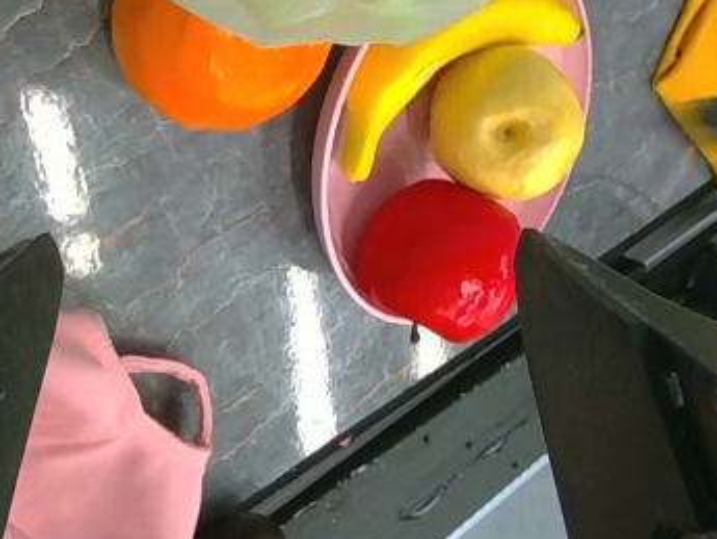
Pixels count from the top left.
(1) Which way, left or right, should a helper shove the banana, as seen by the camera, so the gap between it and the gripper shrinks?
Solution: left
(2) Does the banana come before or after the image centre in a right-to-left scan?
Solution: before
(3) Would someone who claims the round yellow fruit at (x=506, y=115) lies left of the image centre be mistaken?
Solution: yes
(4) If y counts upward from the bottom of the image, does min(y of the round yellow fruit at (x=506, y=115), y of the banana) equal the y of the round yellow fruit at (x=506, y=115)?
Solution: yes
